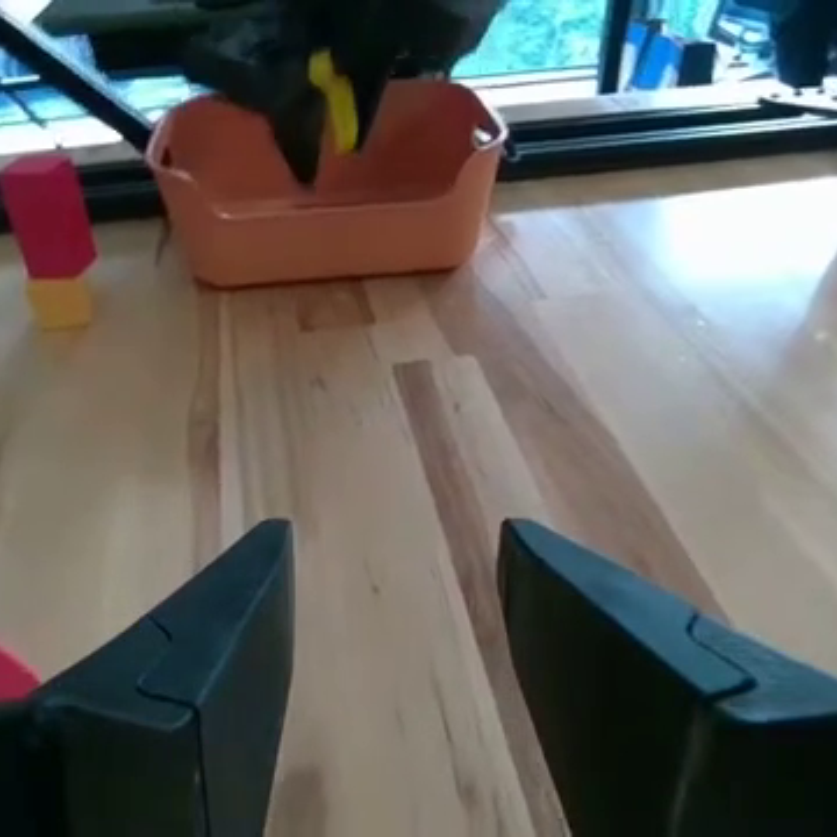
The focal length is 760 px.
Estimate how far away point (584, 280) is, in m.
0.452
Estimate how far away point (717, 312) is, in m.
0.416
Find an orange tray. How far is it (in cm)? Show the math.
Location: (391, 212)
Edge pixels: (164, 195), (495, 170)
Apparent size = √((495 − 164)² + (195 − 170)²) = 332 px
Real size ≈ 18.9 cm
Distance from the camera = focal length × real size / apparent size = 760 × 18.9 / 332 = 43.3 cm
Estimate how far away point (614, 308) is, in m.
0.424
